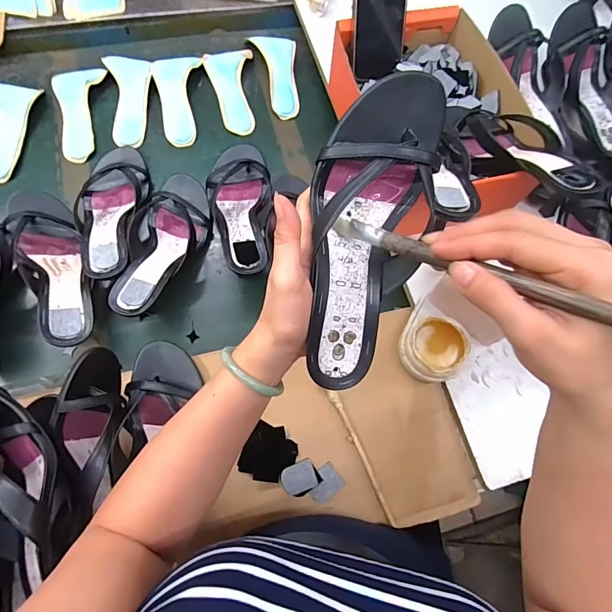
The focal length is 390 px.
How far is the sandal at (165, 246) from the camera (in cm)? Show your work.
Endpoints: (204, 190), (107, 303)
Actual size ≈ 20.2 cm
Apparent size = √((204 - 107)² + (303 - 190)²) = 149 px
Distance = focal length · actual size / apparent size = 390 · 20.2 / 149 = 52.9 cm
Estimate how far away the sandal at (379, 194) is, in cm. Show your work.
Endpoints: (423, 74), (317, 385)
Actual size ≈ 25.3 cm
Apparent size = √((423 - 317)² + (385 - 74)²) = 329 px
Distance = focal length · actual size / apparent size = 390 · 25.3 / 329 = 30.0 cm
